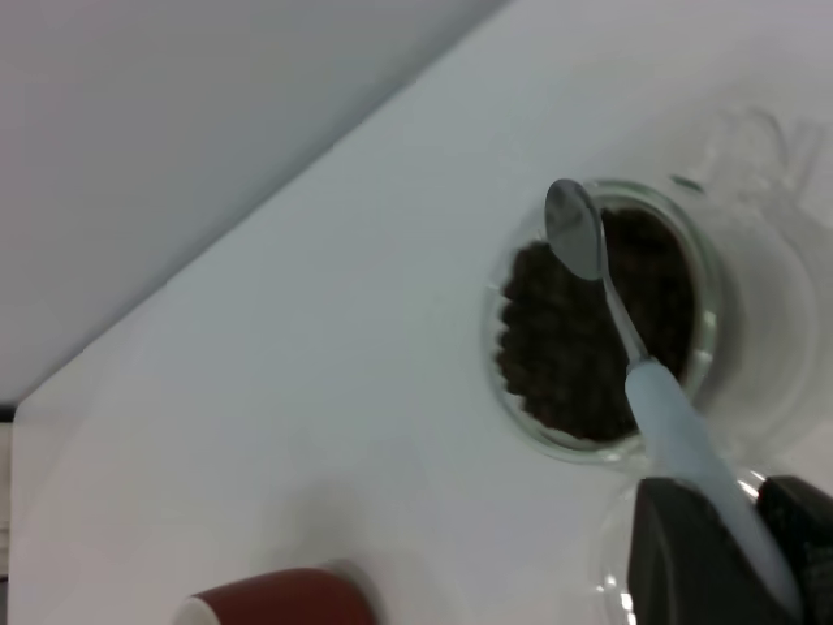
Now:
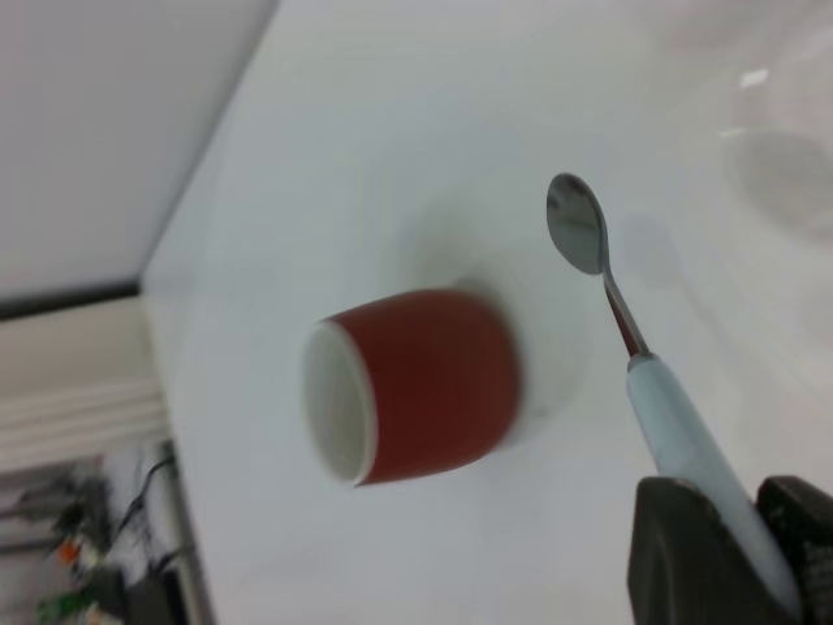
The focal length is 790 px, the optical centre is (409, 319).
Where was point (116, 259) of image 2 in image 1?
out of view
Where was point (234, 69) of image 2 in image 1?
[177, 265]
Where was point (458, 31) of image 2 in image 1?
[395, 344]
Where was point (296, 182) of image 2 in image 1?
[209, 395]
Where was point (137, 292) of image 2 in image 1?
[10, 420]
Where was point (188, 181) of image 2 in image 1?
[98, 340]
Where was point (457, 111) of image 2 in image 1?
[378, 410]
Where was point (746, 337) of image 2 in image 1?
out of view
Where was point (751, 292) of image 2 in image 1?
out of view
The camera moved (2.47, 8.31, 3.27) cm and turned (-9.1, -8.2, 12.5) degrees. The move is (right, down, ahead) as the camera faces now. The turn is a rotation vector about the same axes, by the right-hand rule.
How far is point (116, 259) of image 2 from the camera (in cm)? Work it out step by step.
Match in image 1: out of view, so can't triangulate
Estimated depth: about 89.4 cm
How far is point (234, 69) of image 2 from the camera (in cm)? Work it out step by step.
Match in image 1: (177, 265)
Lens distortion: small
With the camera's turn undone = (177, 265) rotated by (9.1, 8.2, -12.5) degrees = (272, 180)
Shift in y = 180 - 69 = 111 px
Pixels from centre = 180 - 319 = -139 px
Depth = (focal length * move down - pixels from centre * move ahead) / shift = (790 * 8.31 - (-139) * 3.27) / 111 = (6564.9 - (-454.53)) / 111 = 7019.43 / 111 = 63.2 cm
